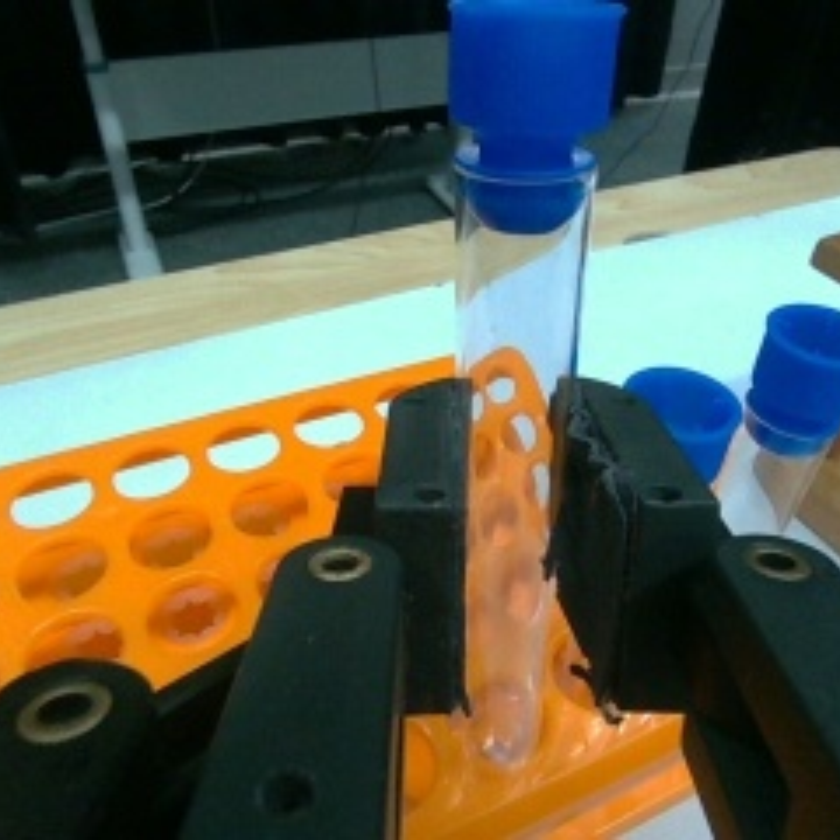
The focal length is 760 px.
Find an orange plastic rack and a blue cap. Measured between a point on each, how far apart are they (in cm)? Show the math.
Orange plastic rack: at (89, 551), depth ≈ 16.7 cm
Blue cap: at (820, 355), depth ≈ 10.9 cm
Gap in the image plane ≈ 13.8 cm
Depth gap = 16.7 - 10.9 = 5.8 cm
Distance = sqrt(gap in the image plane^2 + depth gap^2) = sqrt(13.8^2 + 5.8^2) = 15.0 cm
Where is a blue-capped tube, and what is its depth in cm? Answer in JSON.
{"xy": [530, 47], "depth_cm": 5.5}
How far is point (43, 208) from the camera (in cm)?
181.4
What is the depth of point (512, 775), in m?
0.129
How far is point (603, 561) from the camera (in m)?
0.079
